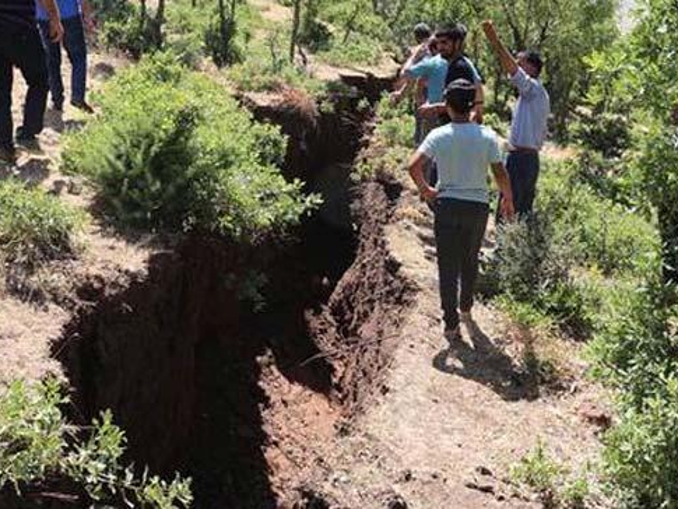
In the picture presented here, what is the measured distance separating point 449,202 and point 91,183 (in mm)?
3045

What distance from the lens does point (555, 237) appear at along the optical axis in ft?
27.5

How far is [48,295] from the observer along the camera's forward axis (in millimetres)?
6092

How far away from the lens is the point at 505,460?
5853 millimetres

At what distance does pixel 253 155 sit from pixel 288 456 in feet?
9.40

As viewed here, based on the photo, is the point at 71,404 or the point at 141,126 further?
the point at 141,126

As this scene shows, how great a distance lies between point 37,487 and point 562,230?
6.33m

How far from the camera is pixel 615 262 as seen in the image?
998 cm

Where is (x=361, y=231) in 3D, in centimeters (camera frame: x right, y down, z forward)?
(30, -31, 1217)

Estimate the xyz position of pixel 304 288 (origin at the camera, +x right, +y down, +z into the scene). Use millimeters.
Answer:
(-472, 462, 12076)

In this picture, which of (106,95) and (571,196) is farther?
(571,196)

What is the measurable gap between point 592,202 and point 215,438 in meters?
6.19

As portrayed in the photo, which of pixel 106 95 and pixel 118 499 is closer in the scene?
pixel 118 499

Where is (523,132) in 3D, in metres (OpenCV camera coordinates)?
(1.73, -1.15, 8.42)

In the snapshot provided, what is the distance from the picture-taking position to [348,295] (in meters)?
11.0

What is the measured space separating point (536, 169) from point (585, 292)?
132 cm

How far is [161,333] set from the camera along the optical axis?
286 inches

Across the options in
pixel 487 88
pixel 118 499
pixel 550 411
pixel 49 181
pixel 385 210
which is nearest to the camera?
pixel 118 499

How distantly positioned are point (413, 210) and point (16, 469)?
692 centimetres

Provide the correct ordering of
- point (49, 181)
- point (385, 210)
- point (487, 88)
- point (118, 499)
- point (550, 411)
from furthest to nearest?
point (487, 88) → point (385, 210) → point (49, 181) → point (550, 411) → point (118, 499)

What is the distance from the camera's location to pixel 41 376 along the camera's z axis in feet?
17.1

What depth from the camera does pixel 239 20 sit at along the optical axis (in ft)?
67.5

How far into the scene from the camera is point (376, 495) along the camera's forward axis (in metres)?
5.44
